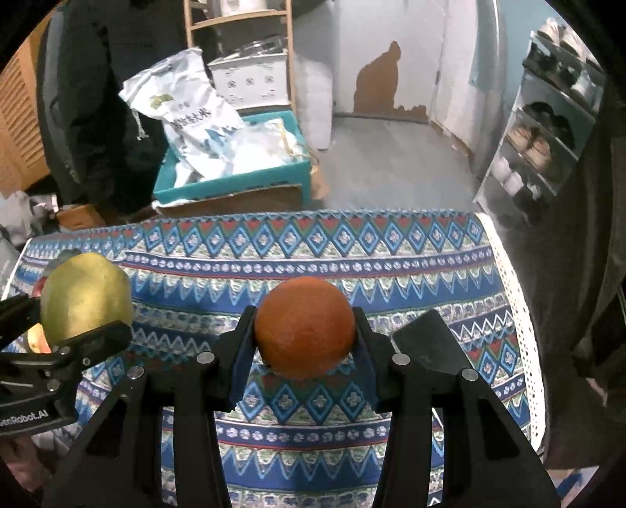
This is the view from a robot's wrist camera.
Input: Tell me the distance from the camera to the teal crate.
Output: I'd say 48.9 cm.
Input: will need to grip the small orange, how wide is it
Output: Somewhere near 4.2 cm.
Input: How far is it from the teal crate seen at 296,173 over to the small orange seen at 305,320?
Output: Close to 44.3 cm.
